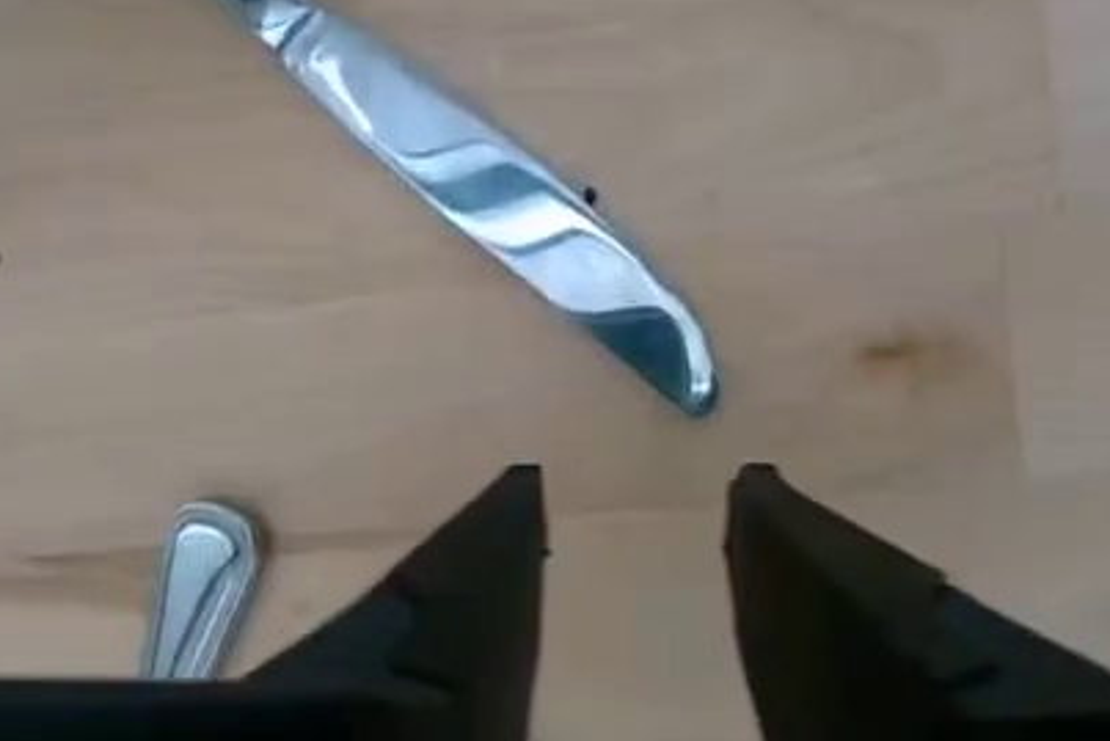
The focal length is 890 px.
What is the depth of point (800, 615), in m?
0.080
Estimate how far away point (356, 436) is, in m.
0.178
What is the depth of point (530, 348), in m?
0.172
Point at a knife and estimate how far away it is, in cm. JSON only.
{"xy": [488, 185], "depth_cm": 17.1}
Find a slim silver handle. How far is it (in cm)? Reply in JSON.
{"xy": [207, 574], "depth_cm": 18.1}
